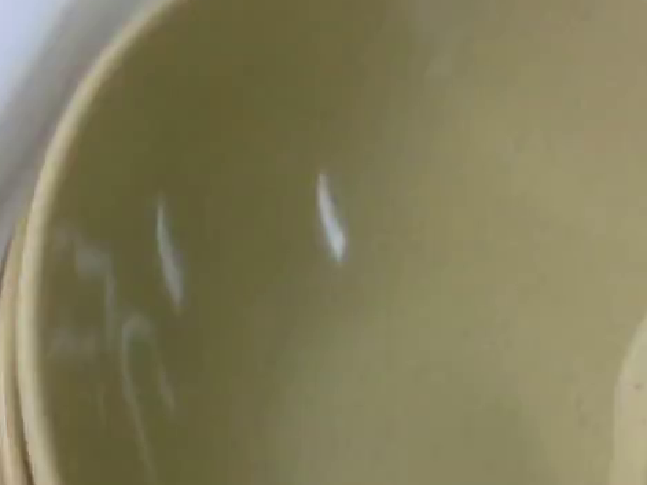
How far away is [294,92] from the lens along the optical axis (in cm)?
25.5

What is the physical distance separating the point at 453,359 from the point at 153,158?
9.3 cm

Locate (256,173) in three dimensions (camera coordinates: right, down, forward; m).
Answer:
(-0.014, -0.014, 0.255)

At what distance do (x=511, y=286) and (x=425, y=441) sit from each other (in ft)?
0.14

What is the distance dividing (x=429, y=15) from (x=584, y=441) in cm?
10.1

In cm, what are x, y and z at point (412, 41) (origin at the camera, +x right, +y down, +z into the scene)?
(1.9, -4.3, 26.7)

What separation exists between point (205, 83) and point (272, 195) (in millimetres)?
38

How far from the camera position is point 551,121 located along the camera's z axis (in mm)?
285

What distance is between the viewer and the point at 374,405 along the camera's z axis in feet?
0.89

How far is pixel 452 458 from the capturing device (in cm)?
27.4

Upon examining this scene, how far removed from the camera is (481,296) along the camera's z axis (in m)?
0.29

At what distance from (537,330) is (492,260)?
0.063 ft

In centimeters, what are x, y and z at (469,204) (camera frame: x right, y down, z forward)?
(3.4, -0.9, 28.7)

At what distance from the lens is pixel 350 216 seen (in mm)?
277

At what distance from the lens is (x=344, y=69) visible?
0.26m

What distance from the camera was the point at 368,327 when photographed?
0.913ft

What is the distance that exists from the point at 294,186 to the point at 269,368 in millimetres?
39

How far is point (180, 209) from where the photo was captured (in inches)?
9.35
